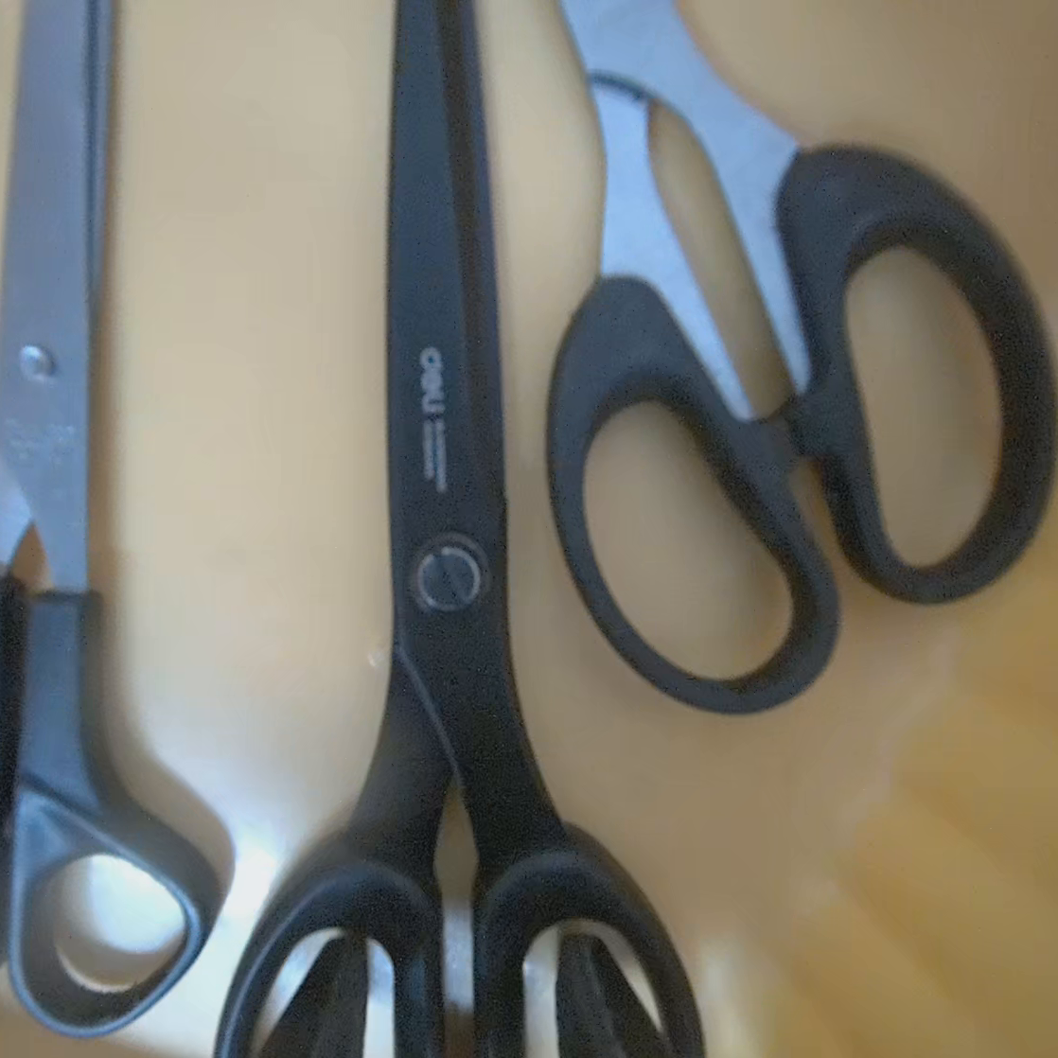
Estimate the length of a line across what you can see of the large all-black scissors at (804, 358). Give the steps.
Real span ≈ 5.9 cm
Edge pixels: (559, 352), (1052, 366)
Apparent span = √((1052 − 559)² + (366 − 352)²) = 493 px
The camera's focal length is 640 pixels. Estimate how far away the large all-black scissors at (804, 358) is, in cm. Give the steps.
Depth = focal length × real span ÷ apparent span = 640 × 5.9 ÷ 493 = 7.7 cm
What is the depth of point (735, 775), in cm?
9.5
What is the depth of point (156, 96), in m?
0.08
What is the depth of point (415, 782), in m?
0.09
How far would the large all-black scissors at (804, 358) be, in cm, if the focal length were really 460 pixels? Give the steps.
Depth = focal length × real span ÷ apparent span = 460 × 5.9 ÷ 493 = 5.5 cm
